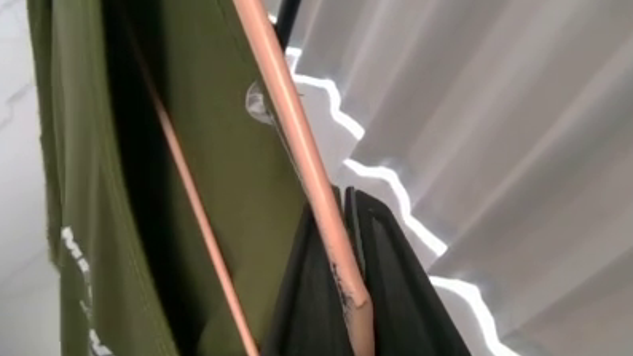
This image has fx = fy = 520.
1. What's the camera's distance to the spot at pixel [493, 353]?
around 128.5 cm
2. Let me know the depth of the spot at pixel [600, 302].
around 105.5 cm
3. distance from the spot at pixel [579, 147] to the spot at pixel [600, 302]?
around 32.4 cm
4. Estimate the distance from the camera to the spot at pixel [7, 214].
around 117.7 cm
